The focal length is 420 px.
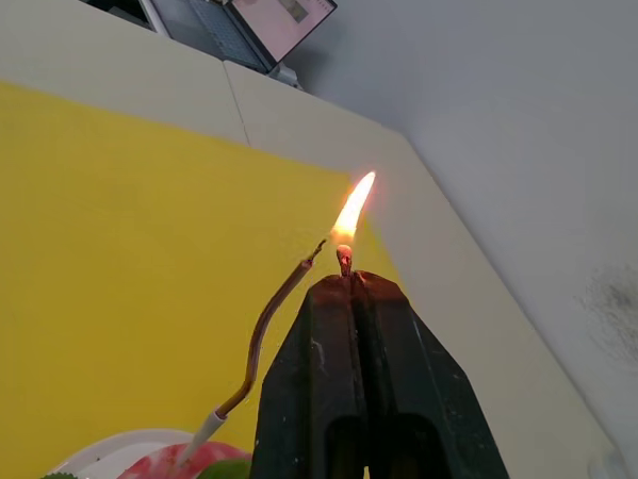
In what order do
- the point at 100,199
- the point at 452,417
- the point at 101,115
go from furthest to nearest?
1. the point at 101,115
2. the point at 100,199
3. the point at 452,417

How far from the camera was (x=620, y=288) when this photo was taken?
505 millimetres

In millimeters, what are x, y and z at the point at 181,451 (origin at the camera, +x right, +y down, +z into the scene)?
(-50, 77, 147)

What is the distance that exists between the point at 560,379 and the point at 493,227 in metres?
0.24

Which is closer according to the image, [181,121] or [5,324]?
[5,324]

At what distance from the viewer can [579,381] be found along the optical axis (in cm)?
52.3

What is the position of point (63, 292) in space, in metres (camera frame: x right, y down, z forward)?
(-0.139, 0.029, 0.219)

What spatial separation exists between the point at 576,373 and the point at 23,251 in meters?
0.60

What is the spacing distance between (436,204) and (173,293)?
501 mm

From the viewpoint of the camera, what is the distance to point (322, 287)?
8.4cm

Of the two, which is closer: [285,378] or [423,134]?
[285,378]

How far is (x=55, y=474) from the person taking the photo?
0.511 feet

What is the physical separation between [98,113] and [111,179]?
0.254 ft

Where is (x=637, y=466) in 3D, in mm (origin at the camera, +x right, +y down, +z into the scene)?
(307, 219, 397)

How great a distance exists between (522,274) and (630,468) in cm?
26.7

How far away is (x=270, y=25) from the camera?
1009mm

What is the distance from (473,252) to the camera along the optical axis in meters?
0.62

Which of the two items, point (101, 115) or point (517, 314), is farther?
point (517, 314)

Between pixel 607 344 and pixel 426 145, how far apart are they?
431mm

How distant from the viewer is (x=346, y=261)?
4.12 inches

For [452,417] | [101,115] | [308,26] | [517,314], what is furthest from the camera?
[308,26]

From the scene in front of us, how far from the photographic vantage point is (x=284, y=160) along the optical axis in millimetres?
446

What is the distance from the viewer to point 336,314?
0.07 m
